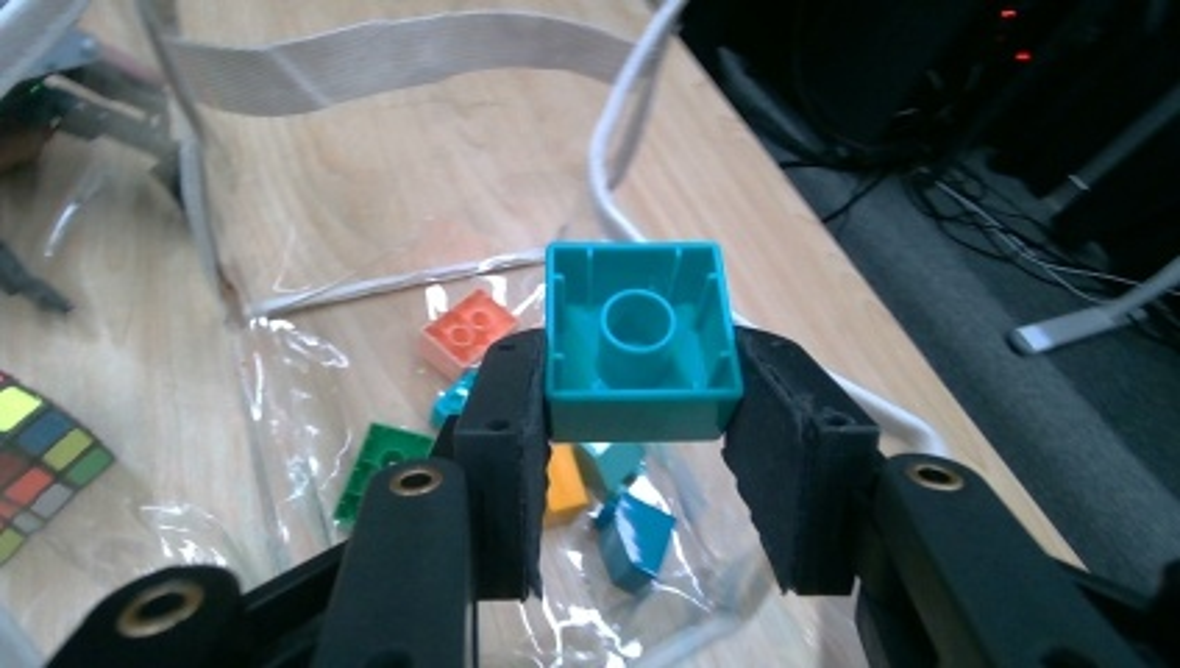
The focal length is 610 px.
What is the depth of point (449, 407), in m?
0.298
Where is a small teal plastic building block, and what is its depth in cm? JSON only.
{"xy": [641, 352], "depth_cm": 9.1}
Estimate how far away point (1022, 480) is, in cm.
123.5
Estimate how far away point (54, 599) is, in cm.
23.9
